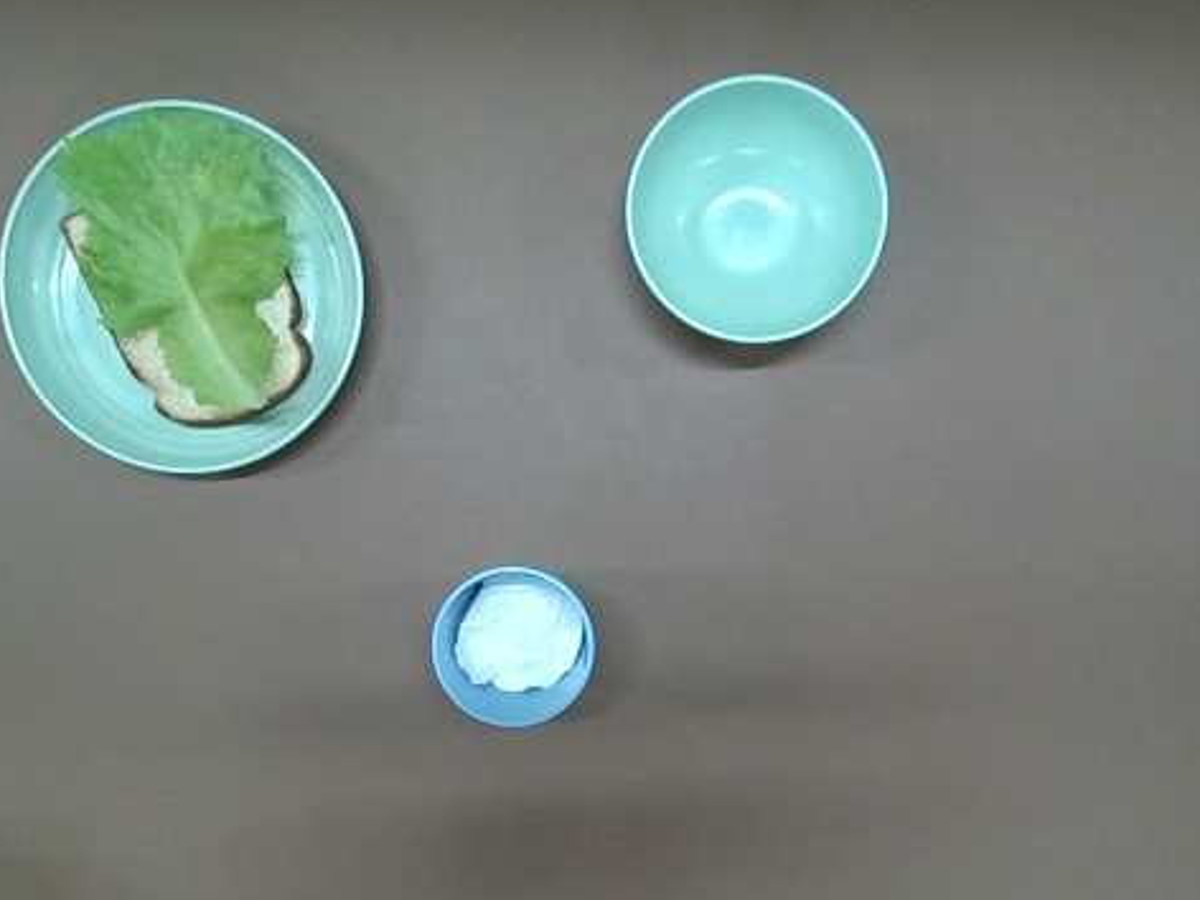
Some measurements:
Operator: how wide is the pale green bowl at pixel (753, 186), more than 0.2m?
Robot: No.
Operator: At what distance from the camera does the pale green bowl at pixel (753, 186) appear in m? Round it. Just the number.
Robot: 0.54
